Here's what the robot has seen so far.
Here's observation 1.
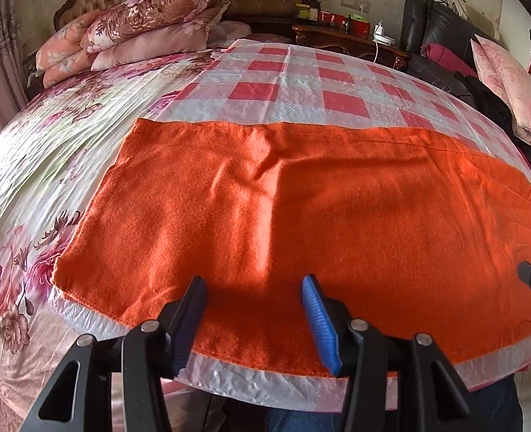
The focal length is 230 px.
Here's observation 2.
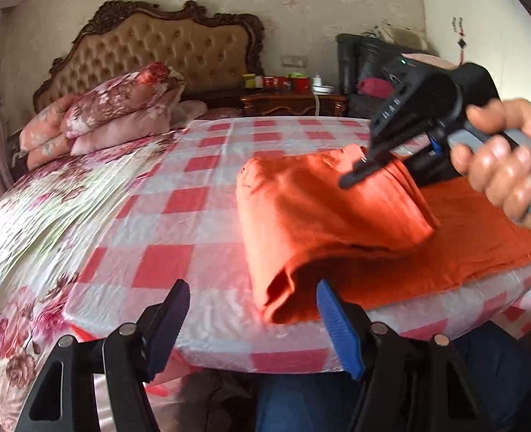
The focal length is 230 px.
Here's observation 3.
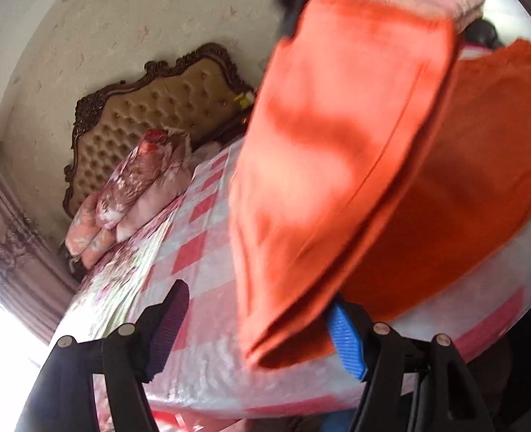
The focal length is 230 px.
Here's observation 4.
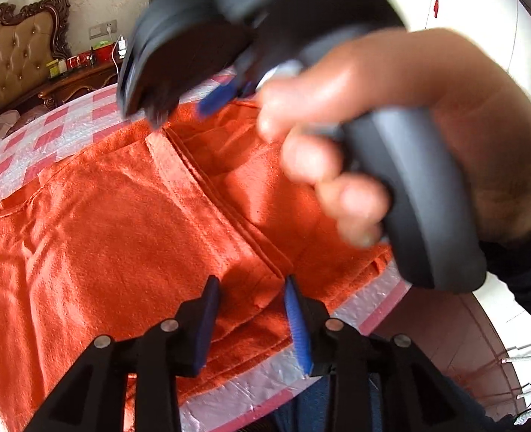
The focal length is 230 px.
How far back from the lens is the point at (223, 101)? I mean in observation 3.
Roughly 139.8 centimetres
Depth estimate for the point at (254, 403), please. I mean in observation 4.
Roughly 9.0 centimetres
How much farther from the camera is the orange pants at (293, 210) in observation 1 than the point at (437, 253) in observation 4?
8.4 centimetres
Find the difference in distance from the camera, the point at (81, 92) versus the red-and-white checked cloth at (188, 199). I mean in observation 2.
Roughly 93.3 centimetres
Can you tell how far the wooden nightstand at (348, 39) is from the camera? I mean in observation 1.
Roughly 78.5 centimetres
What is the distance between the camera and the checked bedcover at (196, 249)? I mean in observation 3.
Roughly 28.3 centimetres
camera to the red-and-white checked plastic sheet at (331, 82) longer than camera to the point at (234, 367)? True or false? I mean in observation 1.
True
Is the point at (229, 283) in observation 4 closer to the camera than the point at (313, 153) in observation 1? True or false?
True
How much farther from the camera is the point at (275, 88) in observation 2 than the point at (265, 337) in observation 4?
115.6 centimetres
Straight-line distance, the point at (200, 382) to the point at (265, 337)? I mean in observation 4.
Roughly 4.3 centimetres
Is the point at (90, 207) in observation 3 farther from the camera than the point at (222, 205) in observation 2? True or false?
True
